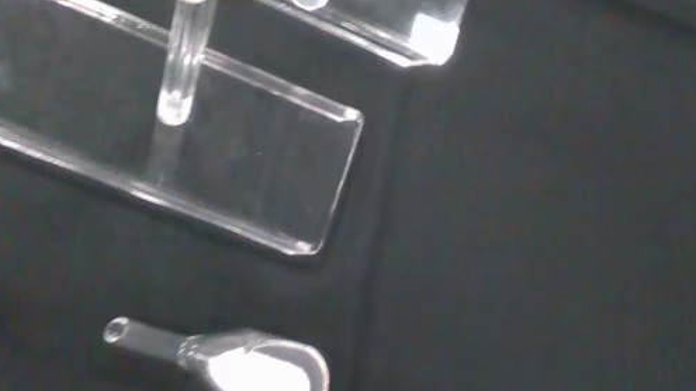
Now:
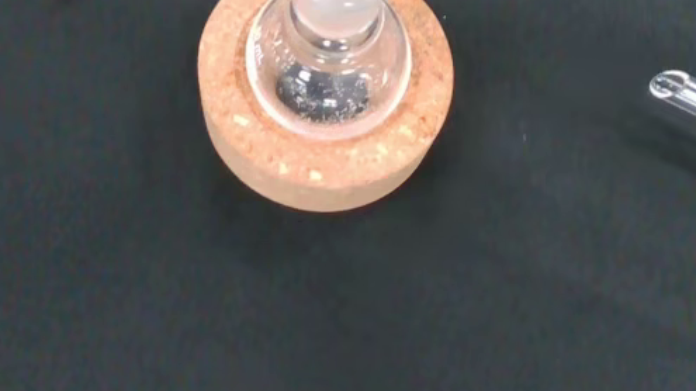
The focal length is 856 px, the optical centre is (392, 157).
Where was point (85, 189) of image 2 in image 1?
out of view
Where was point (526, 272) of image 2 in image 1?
out of view
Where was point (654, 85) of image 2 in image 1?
[106, 332]
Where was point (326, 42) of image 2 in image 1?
out of view
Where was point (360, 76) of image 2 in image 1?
out of view
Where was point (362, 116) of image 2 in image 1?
out of view
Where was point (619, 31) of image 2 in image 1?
[89, 287]
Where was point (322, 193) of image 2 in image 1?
out of view
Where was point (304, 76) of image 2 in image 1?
out of view
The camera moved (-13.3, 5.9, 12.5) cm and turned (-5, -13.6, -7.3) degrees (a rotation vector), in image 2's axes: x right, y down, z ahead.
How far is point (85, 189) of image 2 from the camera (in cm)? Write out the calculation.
Match in image 1: out of view, so can't triangulate
Estimated depth ≈ 26.8 cm
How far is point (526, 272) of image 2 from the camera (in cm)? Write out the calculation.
Match in image 1: out of view, so can't triangulate
Estimated depth ≈ 28.4 cm
